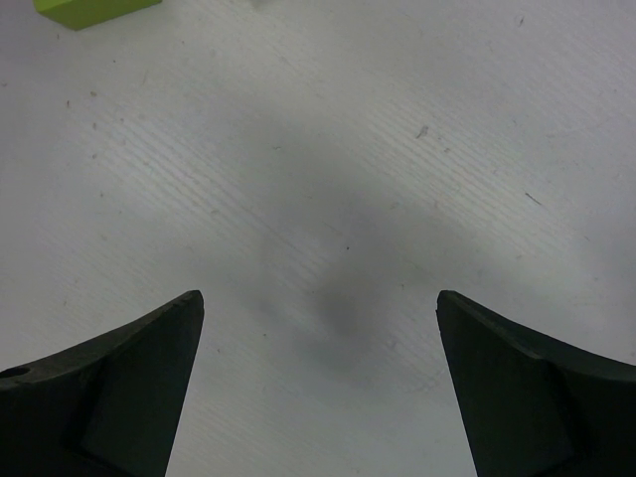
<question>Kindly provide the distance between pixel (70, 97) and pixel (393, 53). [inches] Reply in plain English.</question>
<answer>Pixel (393, 53) lies at a distance from pixel (70, 97) of about 6.5 in.</answer>
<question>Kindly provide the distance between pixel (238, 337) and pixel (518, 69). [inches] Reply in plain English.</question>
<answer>Pixel (518, 69) lies at a distance from pixel (238, 337) of about 7.6 in.</answer>
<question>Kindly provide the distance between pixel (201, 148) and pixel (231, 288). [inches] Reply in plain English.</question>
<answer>Pixel (231, 288) lies at a distance from pixel (201, 148) of about 2.9 in.</answer>
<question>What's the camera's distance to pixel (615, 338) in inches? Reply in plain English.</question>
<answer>Measured from the camera, pixel (615, 338) is 7.6 in away.</answer>
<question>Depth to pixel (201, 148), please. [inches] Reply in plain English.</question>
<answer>In camera coordinates, pixel (201, 148) has a depth of 7.8 in.</answer>
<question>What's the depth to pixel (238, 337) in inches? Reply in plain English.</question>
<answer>The image puts pixel (238, 337) at a depth of 8.3 in.</answer>
